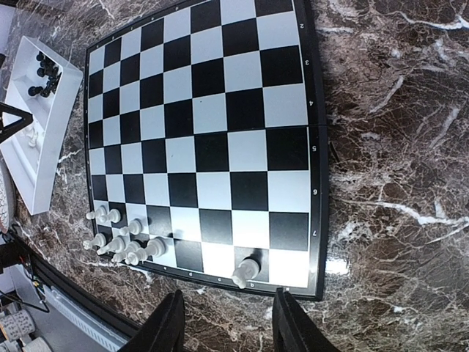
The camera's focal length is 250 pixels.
how far from the board near (206, 133) are the gripper tips right now 5.7 inches
From fingertips to the small white plastic pawn near (116, 246), what's the distance? 8.3 inches
